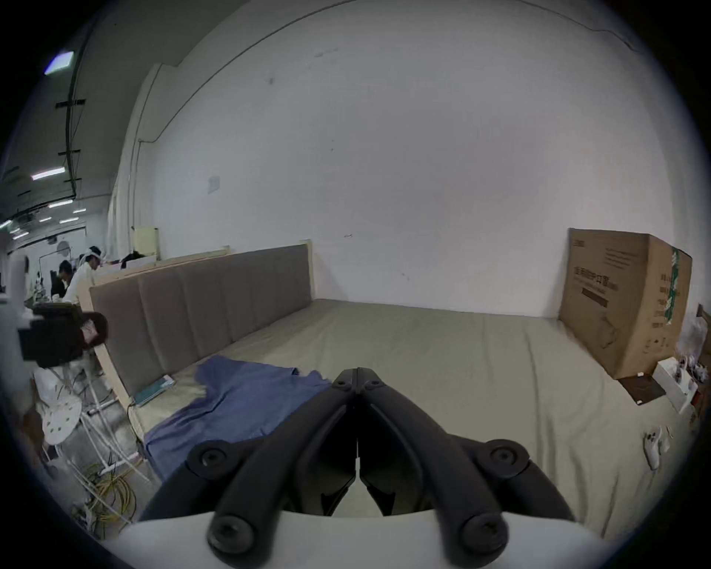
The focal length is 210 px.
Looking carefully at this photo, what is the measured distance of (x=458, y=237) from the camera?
95.1 cm

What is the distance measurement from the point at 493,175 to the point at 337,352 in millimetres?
1074

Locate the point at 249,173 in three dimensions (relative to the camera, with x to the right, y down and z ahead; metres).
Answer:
(-0.824, -0.867, 1.352)

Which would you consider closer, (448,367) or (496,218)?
(448,367)

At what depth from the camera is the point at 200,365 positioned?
0.538 meters

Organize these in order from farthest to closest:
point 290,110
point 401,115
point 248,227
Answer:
1. point 248,227
2. point 290,110
3. point 401,115

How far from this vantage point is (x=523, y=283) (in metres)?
0.857

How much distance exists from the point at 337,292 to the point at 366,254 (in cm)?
30.0

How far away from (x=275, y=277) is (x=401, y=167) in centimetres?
85.2

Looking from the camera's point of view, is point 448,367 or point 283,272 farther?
point 283,272

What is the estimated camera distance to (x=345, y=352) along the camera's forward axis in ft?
2.300

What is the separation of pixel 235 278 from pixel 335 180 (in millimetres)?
775

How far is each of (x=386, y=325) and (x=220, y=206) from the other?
173.5 cm

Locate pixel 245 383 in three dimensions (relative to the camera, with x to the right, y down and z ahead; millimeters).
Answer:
(-318, 285, 514)

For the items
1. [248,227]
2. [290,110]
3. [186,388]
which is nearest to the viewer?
[186,388]

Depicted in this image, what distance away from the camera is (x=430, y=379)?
0.529 meters

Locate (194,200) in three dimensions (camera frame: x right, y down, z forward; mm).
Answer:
(-1731, -909, 1718)

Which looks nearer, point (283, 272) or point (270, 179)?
point (283, 272)

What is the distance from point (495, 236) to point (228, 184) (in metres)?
1.977

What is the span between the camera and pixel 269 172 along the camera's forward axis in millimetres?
1282

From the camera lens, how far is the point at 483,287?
0.953 m

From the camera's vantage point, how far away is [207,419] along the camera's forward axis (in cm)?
35.8

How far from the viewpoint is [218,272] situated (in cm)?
68.4
